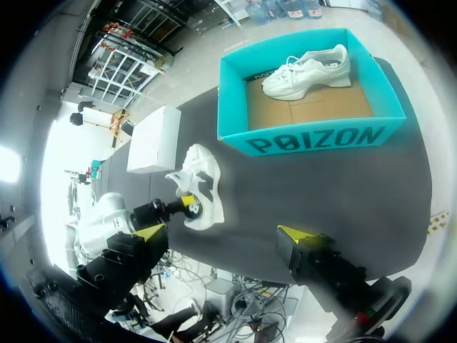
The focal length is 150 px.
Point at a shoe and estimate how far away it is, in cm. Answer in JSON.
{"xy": [197, 179], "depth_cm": 44.6}
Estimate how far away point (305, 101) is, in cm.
35.2
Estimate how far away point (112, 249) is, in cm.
6.1
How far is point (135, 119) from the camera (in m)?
3.30
